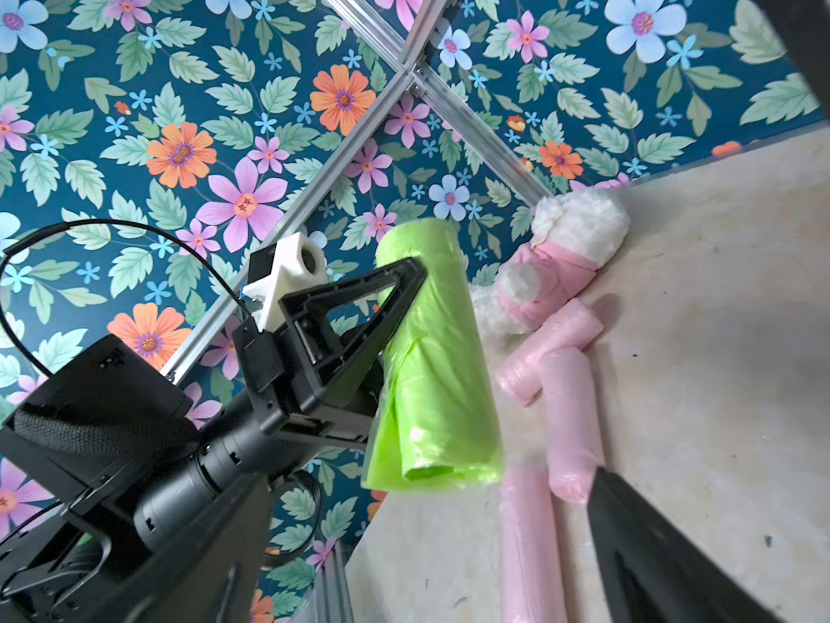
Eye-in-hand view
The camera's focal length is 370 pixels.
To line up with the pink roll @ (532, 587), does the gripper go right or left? right
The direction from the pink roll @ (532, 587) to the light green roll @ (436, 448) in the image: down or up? up
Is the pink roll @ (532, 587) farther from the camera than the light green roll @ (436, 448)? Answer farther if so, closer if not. farther
